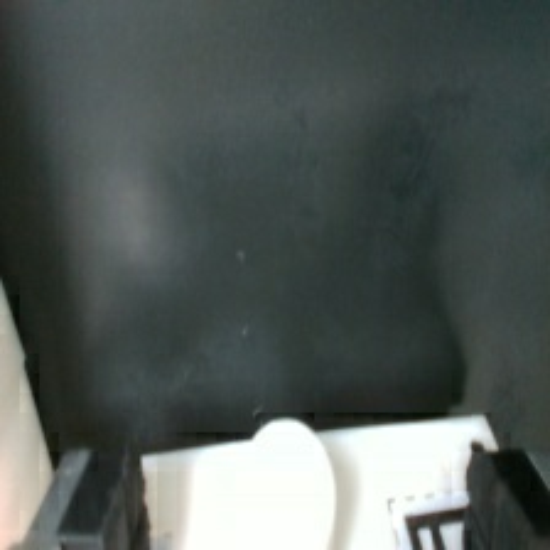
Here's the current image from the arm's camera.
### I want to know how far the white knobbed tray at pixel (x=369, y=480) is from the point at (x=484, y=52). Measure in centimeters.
About 5.8 cm

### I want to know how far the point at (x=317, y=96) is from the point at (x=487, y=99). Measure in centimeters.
About 3.7 cm

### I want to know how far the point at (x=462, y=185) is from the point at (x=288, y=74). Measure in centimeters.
About 4.4 cm

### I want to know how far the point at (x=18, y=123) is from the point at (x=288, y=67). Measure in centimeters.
About 5.5 cm

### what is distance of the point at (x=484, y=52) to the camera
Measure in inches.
About 3.2 in

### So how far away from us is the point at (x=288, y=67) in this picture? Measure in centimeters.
About 7.9 cm

